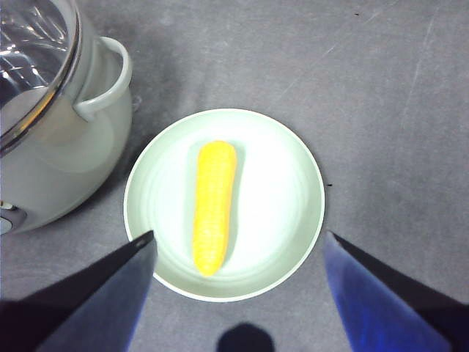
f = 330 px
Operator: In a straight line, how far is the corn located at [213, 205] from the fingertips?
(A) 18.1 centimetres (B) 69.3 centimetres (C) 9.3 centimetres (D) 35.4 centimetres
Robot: A
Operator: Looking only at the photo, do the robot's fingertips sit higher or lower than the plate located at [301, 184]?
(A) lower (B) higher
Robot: A
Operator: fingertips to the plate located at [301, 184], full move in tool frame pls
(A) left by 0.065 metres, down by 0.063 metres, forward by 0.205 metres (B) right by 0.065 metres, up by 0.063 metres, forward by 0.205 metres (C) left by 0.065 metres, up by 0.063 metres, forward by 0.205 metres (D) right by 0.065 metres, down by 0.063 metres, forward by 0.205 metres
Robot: D
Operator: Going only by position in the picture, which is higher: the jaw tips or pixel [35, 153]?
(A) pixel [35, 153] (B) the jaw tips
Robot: A
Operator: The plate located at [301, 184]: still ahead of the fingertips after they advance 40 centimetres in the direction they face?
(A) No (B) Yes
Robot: A
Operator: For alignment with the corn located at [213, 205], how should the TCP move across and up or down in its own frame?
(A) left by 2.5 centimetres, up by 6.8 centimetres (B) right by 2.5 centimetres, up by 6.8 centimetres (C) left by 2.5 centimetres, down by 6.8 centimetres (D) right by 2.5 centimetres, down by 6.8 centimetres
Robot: C
